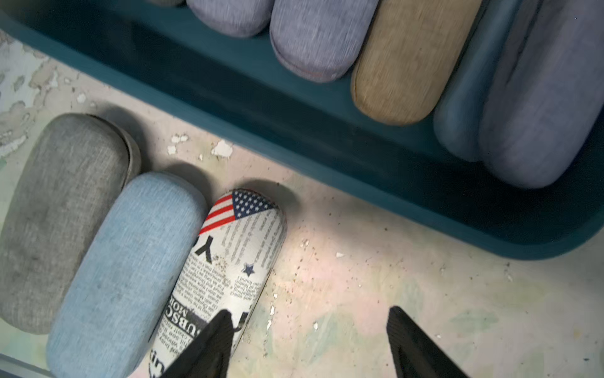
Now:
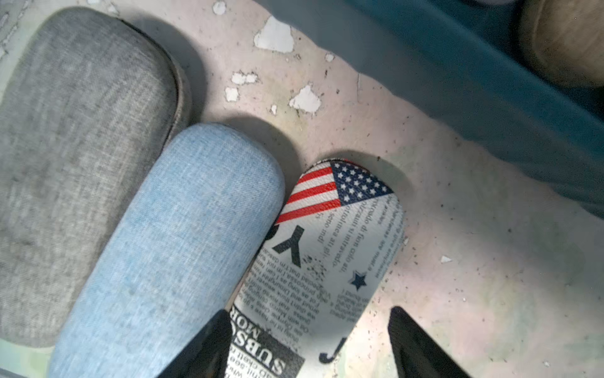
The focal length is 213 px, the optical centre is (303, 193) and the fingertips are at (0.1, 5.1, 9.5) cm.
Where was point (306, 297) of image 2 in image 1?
[215, 284]
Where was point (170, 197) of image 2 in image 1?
[123, 222]
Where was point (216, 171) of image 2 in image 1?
[151, 203]
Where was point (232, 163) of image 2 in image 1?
[161, 197]
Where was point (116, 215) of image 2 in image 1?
[90, 237]
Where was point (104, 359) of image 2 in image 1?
[81, 334]
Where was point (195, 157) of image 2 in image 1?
[138, 196]
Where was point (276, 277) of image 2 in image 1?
[197, 272]
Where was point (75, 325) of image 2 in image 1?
[64, 312]
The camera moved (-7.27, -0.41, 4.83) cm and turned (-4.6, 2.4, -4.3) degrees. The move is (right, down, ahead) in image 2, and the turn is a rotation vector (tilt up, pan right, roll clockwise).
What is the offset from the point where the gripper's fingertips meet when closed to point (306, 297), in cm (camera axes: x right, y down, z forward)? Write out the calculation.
Same point in image 1: (215, 284)
Lens distortion: small
Without the rotation = (215, 284) rotated by (4.6, -2.4, 4.3) degrees = (201, 259)
Parallax in x = 201 - 306 = -105 px
Pixels from centre = 201 - 303 = -102 px
Depth = (focal length × move right - pixels from centre × move ahead) / parallax = (213 × (-7.27) - (-102) × 4.83) / (-105) = (-1548.51 - (-492.66)) / (-105) = -1055.85 / (-105) = 10.1 cm
Right of the camera ≈ 0.1 cm
Down from the camera ≈ 4.6 cm
Offset = (right, down, depth) - fingertips = (0.1, 4.6, 10.1) - (0.1, 5.1, 9.5) = (0.0, -0.5, 0.6) cm
Between the fingers? maybe
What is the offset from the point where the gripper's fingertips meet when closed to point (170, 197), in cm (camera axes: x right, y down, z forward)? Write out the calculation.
Same point in image 1: (123, 222)
Lens distortion: small
Without the rotation = (123, 222) rotated by (4.6, -2.4, 4.3) degrees = (107, 191)
Parallax in x = 107 - 170 = -63 px
Pixels from centre = 107 - 303 = -196 px
Depth = (focal length × move right - pixels from centre × move ahead) / parallax = (213 × (-7.27) - (-196) × 4.83) / (-63) = (-1548.51 - (-946.68)) / (-63) = -601.83 / (-63) = 9.6 cm
Right of the camera = (x - centre x) × depth / focal length = (170 - 303) × 9.6 / 213 = -6.0 cm
Down from the camera = (y - centre y) × depth / focal length = (197 - 193) × 9.6 / 213 = 0.2 cm
Offset = (right, down, depth) - fingertips = (-6.0, 0.2, 9.6) - (0.1, 5.1, 9.5) = (-6.1, -4.9, 0.1) cm
Between the fingers? no
